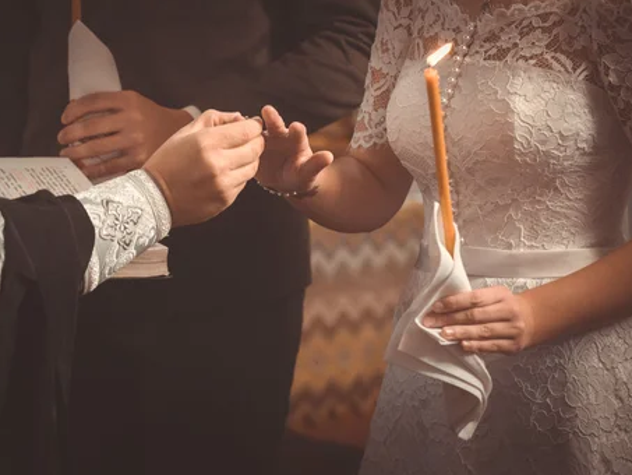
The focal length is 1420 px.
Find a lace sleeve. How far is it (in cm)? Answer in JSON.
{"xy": [384, 66], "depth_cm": 211.3}
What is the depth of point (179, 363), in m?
2.415
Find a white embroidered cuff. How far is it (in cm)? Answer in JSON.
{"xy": [123, 222], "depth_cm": 179.8}
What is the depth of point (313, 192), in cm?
208.5
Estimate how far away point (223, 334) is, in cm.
241.7
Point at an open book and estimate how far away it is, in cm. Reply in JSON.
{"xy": [62, 185], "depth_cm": 208.4}
